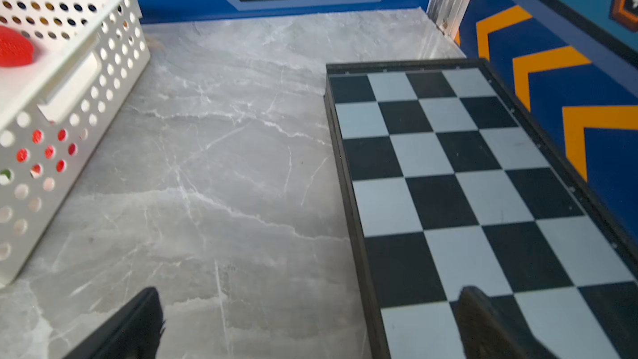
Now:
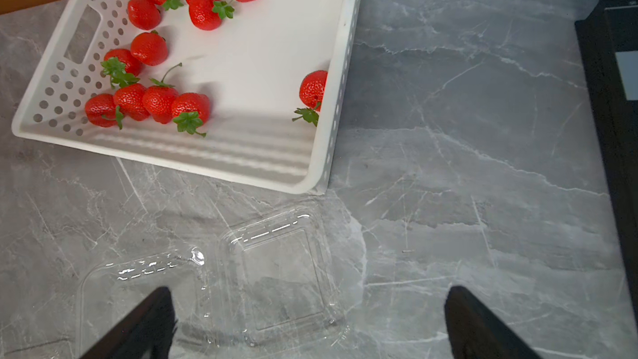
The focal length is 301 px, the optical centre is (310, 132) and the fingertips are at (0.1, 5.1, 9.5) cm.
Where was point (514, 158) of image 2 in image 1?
[266, 211]
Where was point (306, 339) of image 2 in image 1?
out of view
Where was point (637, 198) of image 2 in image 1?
[358, 230]
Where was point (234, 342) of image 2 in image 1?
out of view
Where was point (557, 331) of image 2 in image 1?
out of view
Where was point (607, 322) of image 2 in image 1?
out of view
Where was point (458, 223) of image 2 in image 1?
[193, 299]
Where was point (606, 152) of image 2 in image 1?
[344, 197]
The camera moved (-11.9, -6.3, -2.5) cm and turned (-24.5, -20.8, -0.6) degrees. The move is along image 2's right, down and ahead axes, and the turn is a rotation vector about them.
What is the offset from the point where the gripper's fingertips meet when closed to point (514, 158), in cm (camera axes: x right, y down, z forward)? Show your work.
In image 1: (266, 211)
Lens distortion: small
Without the rotation = (266, 211) rotated by (24.5, 20.8, 0.6) degrees = (378, 79)
Parallax in x = 378 − 514 = -136 px
Pixels from centre = 378 − 310 = 68 px
Depth = (focal length × move right − pixels from centre × move ahead) ÷ parallax = (301 × (-11.9) − 68 × (-2.5)) ÷ (-136) = (-3581.9 − (-170)) ÷ (-136) = -3411.9 ÷ (-136) = 25.1 cm
Right of the camera ≈ 17.1 cm
Down from the camera ≈ 2.0 cm
Offset = (right, down, depth) − fingertips = (17.1, 2.0, 25.1) − (0.1, 5.1, 9.5) = (17.0, -3.1, 15.6) cm
Between the fingers? no
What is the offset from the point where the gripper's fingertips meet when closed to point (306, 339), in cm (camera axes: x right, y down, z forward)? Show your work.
In image 1: out of view, so can't triangulate
Depth by eye ≈ 25.3 cm
Right of the camera ≈ -0.3 cm
Down from the camera ≈ 16.2 cm
Offset = (right, down, depth) − fingertips = (-0.3, 16.2, 25.3) − (0.1, 5.1, 9.5) = (-0.4, 11.1, 15.8) cm
Between the fingers? no
